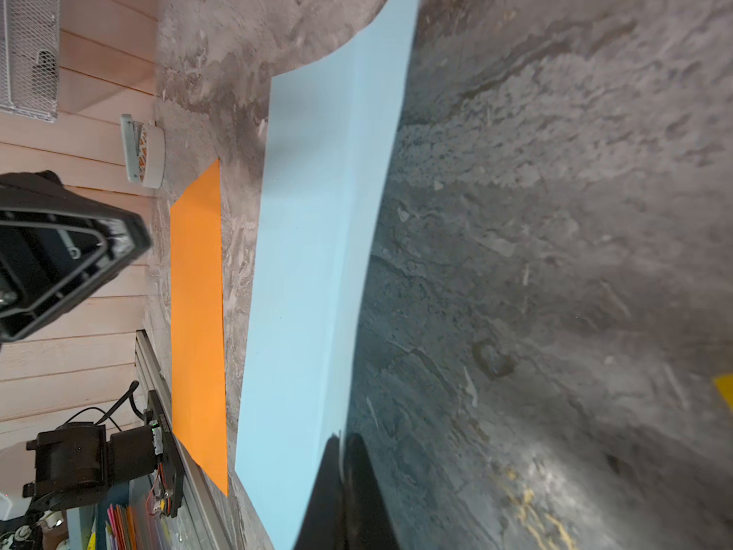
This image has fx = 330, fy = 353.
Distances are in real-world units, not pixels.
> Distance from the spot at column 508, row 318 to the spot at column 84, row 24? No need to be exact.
780 mm.
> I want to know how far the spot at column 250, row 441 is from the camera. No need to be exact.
262 mm.
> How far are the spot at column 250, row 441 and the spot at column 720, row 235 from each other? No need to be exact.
285 mm.
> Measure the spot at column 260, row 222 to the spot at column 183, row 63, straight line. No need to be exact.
316 mm.
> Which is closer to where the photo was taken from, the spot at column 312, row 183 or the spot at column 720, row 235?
The spot at column 720, row 235.
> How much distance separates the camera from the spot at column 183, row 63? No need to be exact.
411 mm.
